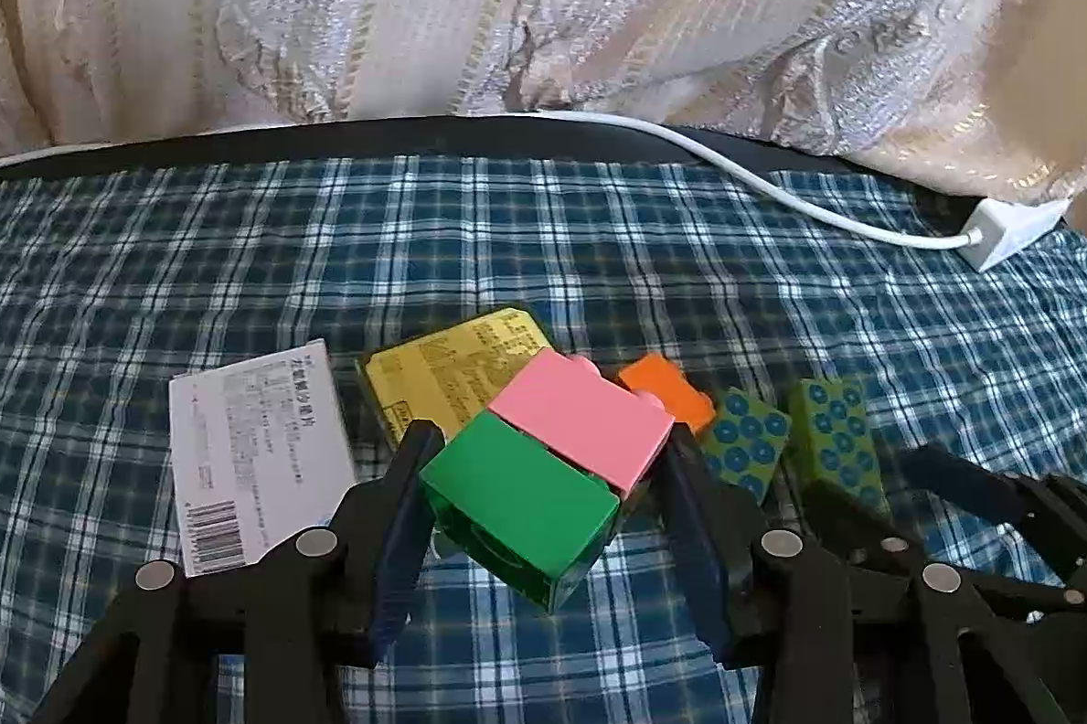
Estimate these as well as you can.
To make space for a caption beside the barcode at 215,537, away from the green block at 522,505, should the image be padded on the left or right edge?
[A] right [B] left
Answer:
B
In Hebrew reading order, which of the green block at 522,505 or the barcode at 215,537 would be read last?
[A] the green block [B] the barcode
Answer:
B
